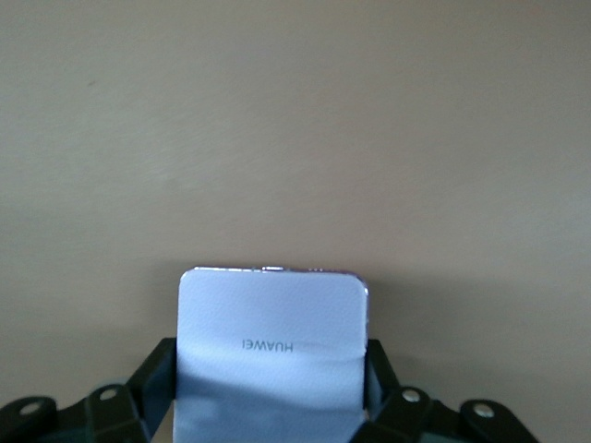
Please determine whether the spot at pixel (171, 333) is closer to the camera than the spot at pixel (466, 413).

no

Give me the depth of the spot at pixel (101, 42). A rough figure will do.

17 centimeters

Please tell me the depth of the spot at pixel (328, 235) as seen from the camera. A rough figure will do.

18 centimeters

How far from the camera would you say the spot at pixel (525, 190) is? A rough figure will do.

18 centimeters

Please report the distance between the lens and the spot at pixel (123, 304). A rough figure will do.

17 centimeters

